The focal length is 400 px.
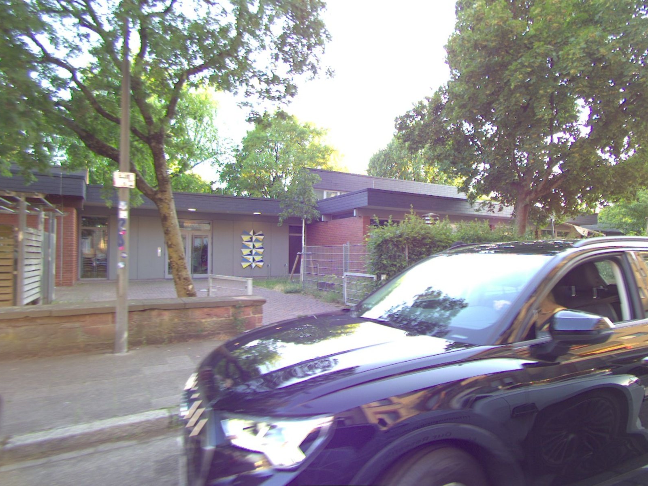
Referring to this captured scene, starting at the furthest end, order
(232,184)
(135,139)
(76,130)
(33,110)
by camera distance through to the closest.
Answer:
1. (232,184)
2. (135,139)
3. (76,130)
4. (33,110)

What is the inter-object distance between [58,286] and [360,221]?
11221 mm

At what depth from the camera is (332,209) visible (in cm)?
1955

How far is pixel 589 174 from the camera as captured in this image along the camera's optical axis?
40.4ft

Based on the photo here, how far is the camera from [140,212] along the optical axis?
59.4 ft

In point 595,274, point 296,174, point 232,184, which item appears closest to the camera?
point 595,274

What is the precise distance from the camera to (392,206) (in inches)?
700

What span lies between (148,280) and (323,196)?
8409mm

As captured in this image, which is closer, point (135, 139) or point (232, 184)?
point (135, 139)

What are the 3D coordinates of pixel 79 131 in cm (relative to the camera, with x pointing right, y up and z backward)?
(-441, 195, -745)

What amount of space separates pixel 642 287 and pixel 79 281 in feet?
55.2

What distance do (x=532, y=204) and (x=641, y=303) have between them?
15.2m

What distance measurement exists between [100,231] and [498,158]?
17.8 m

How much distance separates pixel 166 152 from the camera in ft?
29.9

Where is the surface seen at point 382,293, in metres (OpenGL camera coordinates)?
(0.48, -0.39, -3.19)

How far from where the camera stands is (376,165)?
2508 inches

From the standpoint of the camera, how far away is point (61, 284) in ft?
46.5

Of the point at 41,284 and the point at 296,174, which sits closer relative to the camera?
the point at 41,284

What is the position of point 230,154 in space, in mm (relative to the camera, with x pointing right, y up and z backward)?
(-9226, 8367, -39986)

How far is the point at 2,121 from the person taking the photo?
5.00 meters

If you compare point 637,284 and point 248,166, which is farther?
point 248,166

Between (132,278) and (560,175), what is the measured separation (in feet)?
53.3

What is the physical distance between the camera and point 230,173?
131 ft
